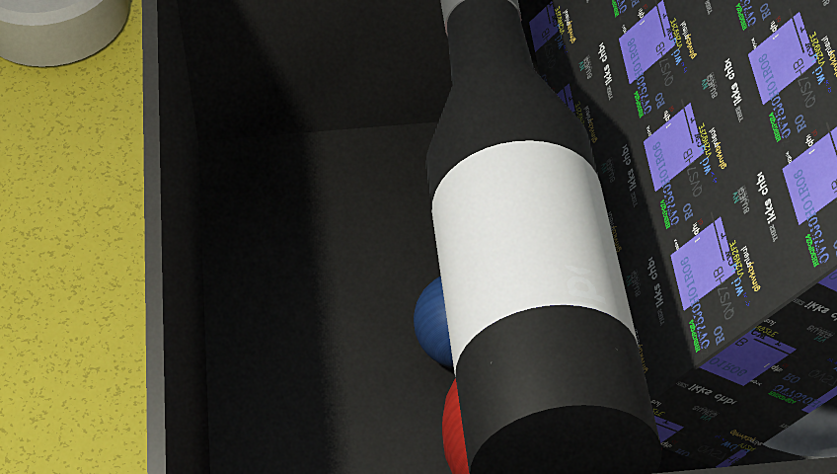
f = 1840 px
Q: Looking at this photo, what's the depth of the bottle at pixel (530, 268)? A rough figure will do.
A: The bottle at pixel (530, 268) sits about 0.59 meters away.
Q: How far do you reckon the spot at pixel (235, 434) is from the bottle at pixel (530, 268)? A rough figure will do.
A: Around 0.20 meters, point to point.
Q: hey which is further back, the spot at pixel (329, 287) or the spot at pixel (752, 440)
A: That's the spot at pixel (329, 287).
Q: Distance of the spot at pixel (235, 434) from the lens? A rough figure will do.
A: About 0.73 meters.
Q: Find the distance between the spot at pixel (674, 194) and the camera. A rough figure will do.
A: It's about 0.65 meters away.
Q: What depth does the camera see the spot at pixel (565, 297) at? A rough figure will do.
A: Its depth is about 0.58 meters.
